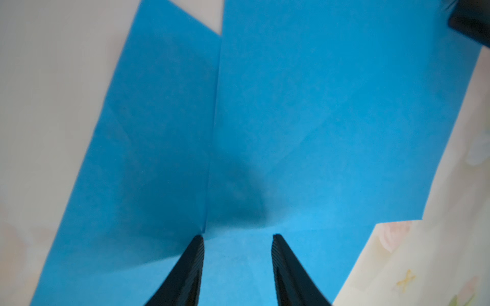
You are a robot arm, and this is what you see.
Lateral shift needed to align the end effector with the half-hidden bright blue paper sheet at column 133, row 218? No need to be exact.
The arm's lateral step to align the jaws with the half-hidden bright blue paper sheet at column 133, row 218 is 5 centimeters to the left.
